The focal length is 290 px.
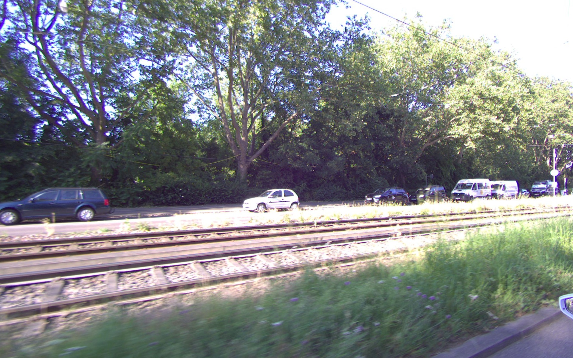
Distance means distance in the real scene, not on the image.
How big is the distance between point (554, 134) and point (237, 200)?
59.4 m

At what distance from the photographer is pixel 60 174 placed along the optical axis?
16.9 metres

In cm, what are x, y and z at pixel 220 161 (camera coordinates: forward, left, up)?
(2431, 568, 153)

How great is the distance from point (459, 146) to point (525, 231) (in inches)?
1689

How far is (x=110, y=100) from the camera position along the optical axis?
21.8 m

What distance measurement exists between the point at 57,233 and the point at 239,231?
4717mm

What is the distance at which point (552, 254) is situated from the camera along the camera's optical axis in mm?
4512

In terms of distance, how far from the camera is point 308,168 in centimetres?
2785

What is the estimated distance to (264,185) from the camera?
25020mm

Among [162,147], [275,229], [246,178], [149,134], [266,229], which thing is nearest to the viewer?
[275,229]

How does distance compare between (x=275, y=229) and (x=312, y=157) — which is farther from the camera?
(x=312, y=157)

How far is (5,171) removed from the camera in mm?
15971

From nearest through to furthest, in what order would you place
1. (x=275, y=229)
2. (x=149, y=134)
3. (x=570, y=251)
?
(x=570, y=251), (x=275, y=229), (x=149, y=134)

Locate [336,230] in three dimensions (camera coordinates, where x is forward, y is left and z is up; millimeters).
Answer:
(8192, -1339, -1319)

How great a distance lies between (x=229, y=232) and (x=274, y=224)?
179 centimetres

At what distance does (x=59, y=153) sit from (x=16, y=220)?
6.97 meters

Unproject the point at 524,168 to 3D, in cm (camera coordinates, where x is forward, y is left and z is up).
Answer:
(5240, -4198, 226)

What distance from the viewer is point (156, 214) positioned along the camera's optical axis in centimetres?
1523

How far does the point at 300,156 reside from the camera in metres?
25.2

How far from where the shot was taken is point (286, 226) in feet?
32.7

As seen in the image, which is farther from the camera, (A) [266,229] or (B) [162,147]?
(B) [162,147]

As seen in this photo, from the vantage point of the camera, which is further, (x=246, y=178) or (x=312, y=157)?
(x=246, y=178)

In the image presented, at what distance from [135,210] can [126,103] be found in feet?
25.2
